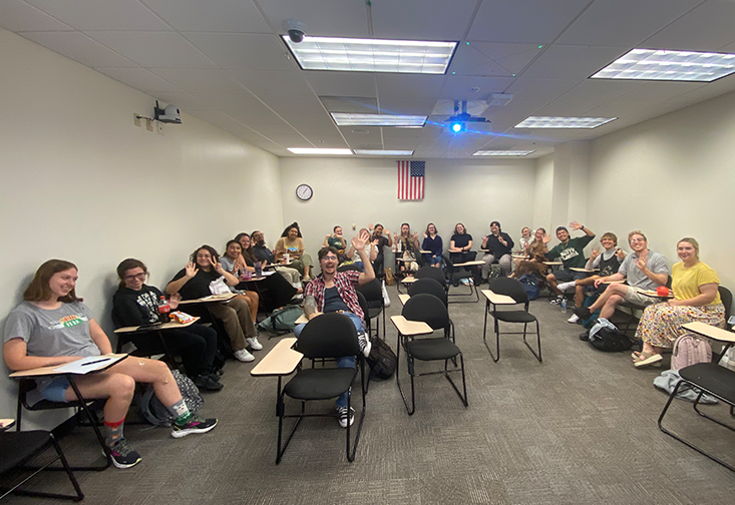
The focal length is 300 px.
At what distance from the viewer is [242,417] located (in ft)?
8.93

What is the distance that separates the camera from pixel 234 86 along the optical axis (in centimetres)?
331

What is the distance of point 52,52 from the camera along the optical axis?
2488 millimetres

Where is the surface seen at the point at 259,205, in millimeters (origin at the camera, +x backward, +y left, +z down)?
(-6691, 2444, -1052)

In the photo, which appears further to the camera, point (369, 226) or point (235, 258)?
point (369, 226)

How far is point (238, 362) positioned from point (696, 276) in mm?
5452

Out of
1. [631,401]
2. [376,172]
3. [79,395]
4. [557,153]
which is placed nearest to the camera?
[79,395]

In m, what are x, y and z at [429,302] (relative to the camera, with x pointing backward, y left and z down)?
(-3.18, -0.67, 0.53)

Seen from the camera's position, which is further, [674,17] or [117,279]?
[117,279]

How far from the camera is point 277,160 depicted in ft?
25.8

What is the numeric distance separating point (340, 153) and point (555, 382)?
6.44 m

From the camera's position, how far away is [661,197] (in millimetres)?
4609

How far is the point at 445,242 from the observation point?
852 centimetres

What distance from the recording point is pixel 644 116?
4.60m

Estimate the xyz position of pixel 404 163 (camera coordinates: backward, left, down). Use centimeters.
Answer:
(-820, -103, -245)

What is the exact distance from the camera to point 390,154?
7.68m

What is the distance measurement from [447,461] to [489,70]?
137 inches

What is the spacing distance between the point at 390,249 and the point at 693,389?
624 cm

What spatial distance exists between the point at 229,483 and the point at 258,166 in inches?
236

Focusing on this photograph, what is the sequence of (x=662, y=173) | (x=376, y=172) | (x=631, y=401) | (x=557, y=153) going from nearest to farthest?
(x=631, y=401), (x=662, y=173), (x=557, y=153), (x=376, y=172)

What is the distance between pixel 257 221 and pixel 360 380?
4.65 meters

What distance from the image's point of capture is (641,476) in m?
2.03

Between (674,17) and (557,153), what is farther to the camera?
(557,153)
